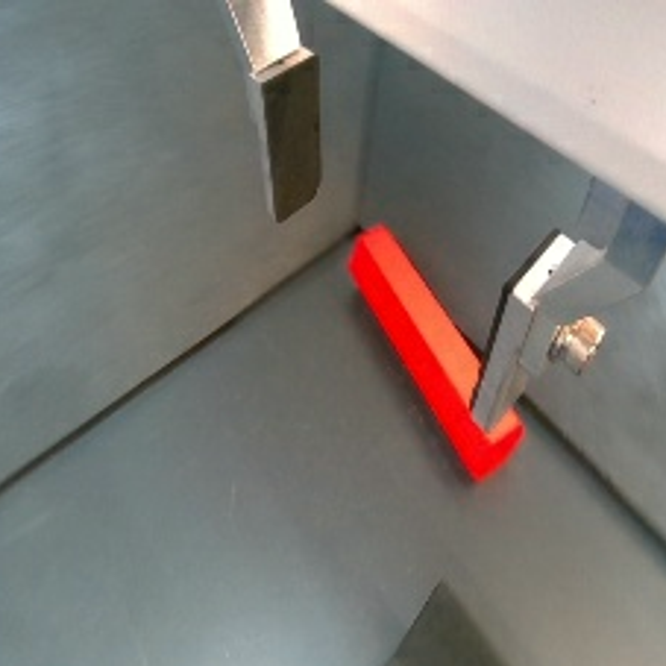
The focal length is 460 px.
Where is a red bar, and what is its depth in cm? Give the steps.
Location: (423, 338)
Edges: (405, 366), (460, 333)
Span in pixels = sqrt((460 - 405)^2 + (366 - 333)^2) = 64 px
Physical span: about 3.9 cm
Depth = focal length * physical span / span in pixels = 460 * 3.9 / 64 = 28.0 cm
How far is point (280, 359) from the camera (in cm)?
32.8
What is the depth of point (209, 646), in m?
0.241
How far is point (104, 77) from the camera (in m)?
0.286
